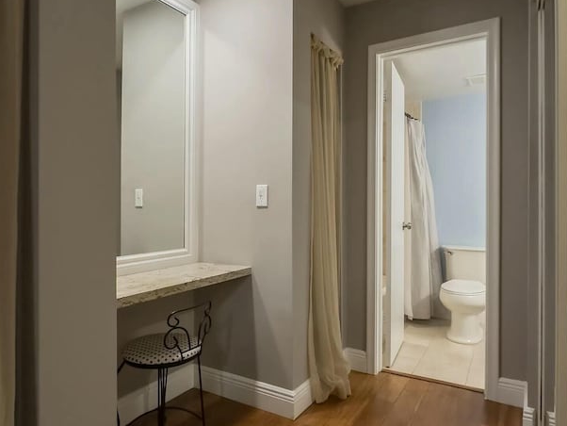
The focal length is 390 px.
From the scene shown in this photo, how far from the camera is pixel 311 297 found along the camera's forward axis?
2348 mm

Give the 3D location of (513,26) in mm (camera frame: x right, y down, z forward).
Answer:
(1397, -1129, 2376)

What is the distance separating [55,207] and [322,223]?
1.66m

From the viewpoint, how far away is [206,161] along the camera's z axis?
8.25ft

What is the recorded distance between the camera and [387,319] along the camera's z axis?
294 cm

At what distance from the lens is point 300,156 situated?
228 centimetres

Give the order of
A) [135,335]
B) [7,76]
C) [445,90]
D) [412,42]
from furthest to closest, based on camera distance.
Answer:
[445,90]
[412,42]
[135,335]
[7,76]

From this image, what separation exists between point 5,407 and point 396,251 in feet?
8.60

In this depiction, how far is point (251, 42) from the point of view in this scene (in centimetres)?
232

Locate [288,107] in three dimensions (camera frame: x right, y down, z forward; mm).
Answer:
(29, -593, 2189)

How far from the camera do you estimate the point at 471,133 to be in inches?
174

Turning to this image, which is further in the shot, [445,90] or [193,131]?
[445,90]

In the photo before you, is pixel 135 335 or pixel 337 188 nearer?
pixel 135 335

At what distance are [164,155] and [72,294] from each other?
143 cm

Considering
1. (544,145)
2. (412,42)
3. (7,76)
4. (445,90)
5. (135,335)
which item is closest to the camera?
(7,76)

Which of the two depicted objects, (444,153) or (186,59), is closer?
(186,59)

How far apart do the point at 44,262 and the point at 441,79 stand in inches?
156

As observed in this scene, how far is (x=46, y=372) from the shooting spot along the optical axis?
3.32 ft

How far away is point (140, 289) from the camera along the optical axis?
1.69m

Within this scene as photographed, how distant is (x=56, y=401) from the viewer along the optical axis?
3.40 ft

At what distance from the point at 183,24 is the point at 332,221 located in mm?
1595

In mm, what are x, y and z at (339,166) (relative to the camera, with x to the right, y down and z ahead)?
(400, -334, 2779)

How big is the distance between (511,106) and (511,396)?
1.75 meters
